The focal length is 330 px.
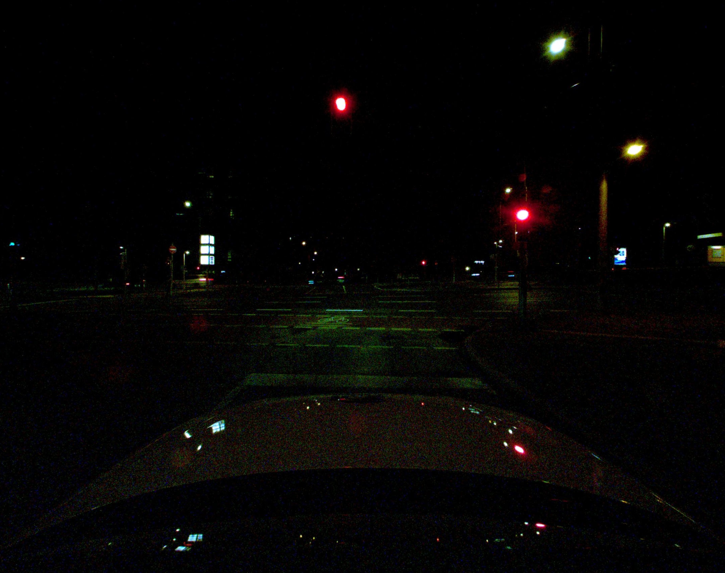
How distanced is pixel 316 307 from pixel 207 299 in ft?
32.8

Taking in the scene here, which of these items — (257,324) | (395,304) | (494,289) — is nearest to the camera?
(257,324)

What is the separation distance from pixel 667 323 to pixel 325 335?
8.65 meters

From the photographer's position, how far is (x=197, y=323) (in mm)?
9895

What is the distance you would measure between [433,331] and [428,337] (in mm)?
942

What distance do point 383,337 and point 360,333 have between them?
0.65m

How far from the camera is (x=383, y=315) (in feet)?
39.1

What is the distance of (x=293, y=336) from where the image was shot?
7.85 m

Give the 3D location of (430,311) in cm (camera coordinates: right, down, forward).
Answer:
(272, 98, 1320)

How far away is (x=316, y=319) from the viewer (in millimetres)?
10839

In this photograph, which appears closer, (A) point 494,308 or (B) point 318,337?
(B) point 318,337

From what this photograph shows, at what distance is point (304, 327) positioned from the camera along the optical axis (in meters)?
9.21

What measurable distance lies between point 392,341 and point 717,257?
42409 mm

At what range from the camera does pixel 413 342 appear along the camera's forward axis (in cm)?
749

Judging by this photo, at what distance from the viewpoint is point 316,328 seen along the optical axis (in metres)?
9.03

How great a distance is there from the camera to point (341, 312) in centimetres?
1252

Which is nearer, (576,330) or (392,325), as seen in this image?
(576,330)

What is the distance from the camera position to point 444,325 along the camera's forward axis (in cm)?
993

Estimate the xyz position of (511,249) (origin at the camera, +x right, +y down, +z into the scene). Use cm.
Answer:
(2218, -544, 4920)

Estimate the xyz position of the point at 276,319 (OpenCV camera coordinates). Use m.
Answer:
(-2.83, 1.09, 10.74)

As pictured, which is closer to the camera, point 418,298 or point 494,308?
point 494,308

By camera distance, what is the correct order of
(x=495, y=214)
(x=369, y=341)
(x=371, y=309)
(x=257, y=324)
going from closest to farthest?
1. (x=369, y=341)
2. (x=257, y=324)
3. (x=371, y=309)
4. (x=495, y=214)

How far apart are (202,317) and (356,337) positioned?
6.41 metres
